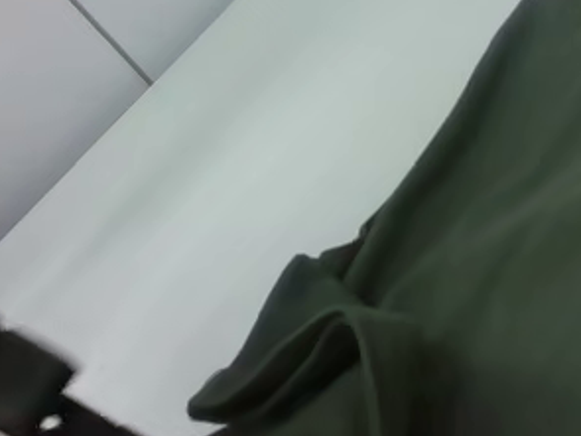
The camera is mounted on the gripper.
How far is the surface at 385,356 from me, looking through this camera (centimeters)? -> The depth of the surface at 385,356 is 35.1 cm.
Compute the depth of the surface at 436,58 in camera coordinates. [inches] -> The surface at 436,58 appears at a camera distance of 21.3 in.
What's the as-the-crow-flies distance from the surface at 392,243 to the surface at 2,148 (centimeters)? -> A string stretched from the surface at 392,243 to the surface at 2,148 would measure 43.6 cm.
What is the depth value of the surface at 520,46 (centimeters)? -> Relative to the camera, the surface at 520,46 sits at a depth of 47.6 cm.
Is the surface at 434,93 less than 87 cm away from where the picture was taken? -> yes
